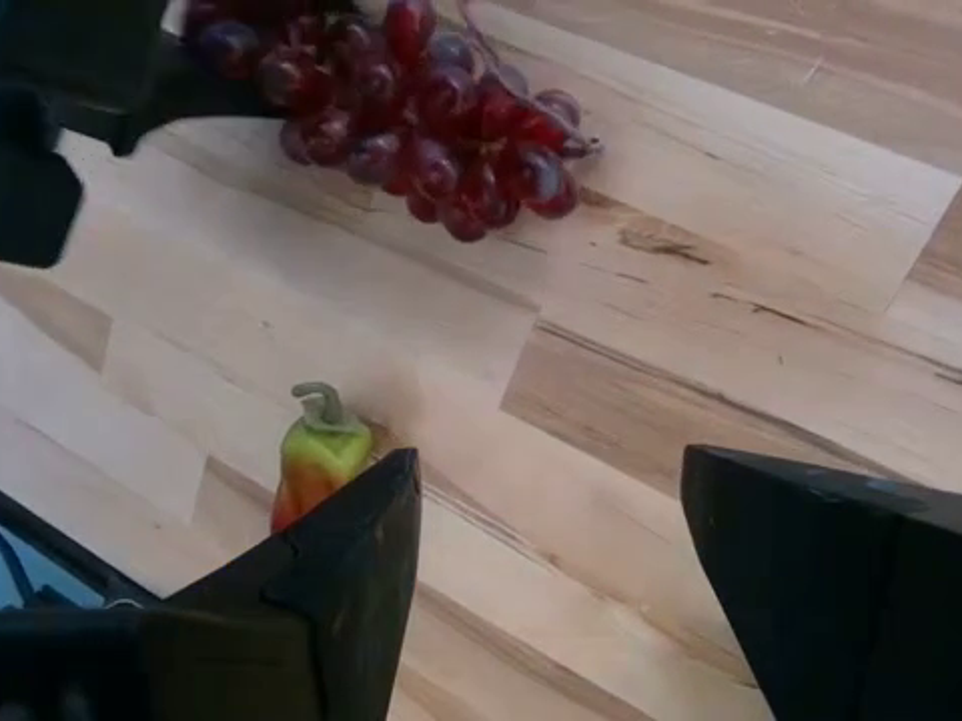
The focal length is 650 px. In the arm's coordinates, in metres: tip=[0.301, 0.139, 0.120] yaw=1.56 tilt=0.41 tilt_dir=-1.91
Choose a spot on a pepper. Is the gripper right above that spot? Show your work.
Pepper: at (321, 459)
Going straight down, the gripper lands at: (669, 339)
Gap right in the image ≈ -0.117 m
Gap up in the image ≈ -0.046 m
Image right, in the arm's axes = (cos(yaw), sin(yaw)) = (cos(1.56), sin(1.56)) = (0.011, 1.000)
Image up, in the arm's axes = (-sin(yaw), cos(yaw)) = (-1.000, 0.011)
Move = gap right · image right + gap up · image up = -0.117 · (0.011, 1.000) + (-0.046) · (-1.000, 0.011) = (0.045, -0.118) m
Target = tip + move = (0.301, 0.139) + (0.045, -0.118) = (0.346, 0.021) m
Length of the move = √(0.045² + (-0.118)²) = 0.126 m
Lined up (within 0.02 m)? 0.126 ≥ 0.02, so no
